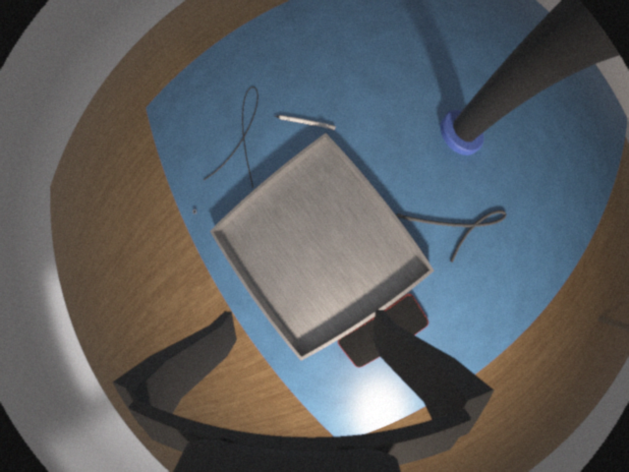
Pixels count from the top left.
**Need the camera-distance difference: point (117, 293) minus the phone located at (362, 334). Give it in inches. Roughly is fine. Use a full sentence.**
From the camera, point (117, 293) is more distant than the phone located at (362, 334) by 47 in.

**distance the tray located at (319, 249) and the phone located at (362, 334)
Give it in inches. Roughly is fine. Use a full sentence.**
The tray located at (319, 249) and the phone located at (362, 334) sit about 7 in from each other.

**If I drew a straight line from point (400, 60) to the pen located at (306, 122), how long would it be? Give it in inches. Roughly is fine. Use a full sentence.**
Point (400, 60) and the pen located at (306, 122) sit about 10 in from each other.

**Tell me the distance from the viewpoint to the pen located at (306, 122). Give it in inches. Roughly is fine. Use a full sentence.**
The pen located at (306, 122) appears at a camera distance of 15 in.

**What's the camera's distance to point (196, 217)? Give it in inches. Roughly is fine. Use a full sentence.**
The distance between the lens and point (196, 217) is 16 in.

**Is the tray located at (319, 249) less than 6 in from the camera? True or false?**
False.

